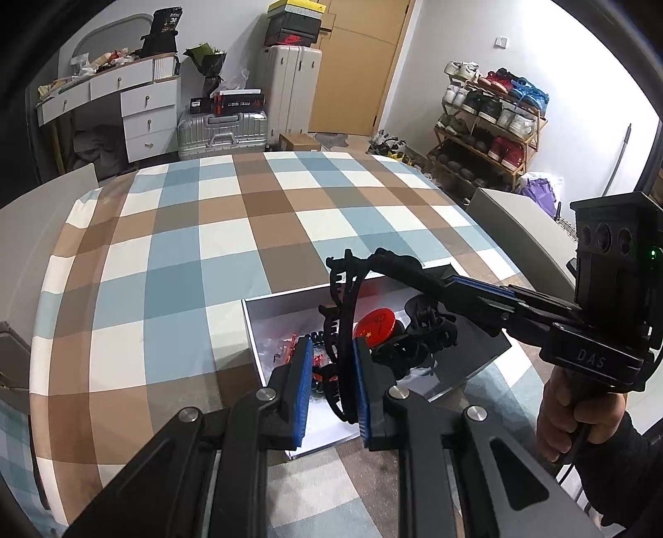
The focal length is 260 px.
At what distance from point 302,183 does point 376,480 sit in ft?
1.311

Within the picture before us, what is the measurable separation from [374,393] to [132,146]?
1688 millimetres

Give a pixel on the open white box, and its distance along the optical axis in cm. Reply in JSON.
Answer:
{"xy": [265, 331], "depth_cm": 17.7}

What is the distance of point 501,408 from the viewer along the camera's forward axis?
191 millimetres

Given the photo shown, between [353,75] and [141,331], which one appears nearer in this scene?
[141,331]

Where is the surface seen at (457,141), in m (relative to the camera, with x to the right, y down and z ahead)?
(0.774, -0.879, 1.265)

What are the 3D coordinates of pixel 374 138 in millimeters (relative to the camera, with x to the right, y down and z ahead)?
(364, -1247, 1934)

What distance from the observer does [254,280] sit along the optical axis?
0.241 metres

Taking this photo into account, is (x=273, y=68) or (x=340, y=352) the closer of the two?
(x=340, y=352)

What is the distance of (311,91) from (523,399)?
1680 millimetres

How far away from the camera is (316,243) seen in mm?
296

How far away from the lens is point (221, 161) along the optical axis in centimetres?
40.4

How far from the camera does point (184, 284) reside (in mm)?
219

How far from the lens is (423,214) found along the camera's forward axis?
0.400 metres

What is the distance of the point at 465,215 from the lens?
44.6 cm

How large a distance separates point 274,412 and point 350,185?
0.407 meters

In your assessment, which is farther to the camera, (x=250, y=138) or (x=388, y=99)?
(x=388, y=99)

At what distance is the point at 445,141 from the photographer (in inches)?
57.43
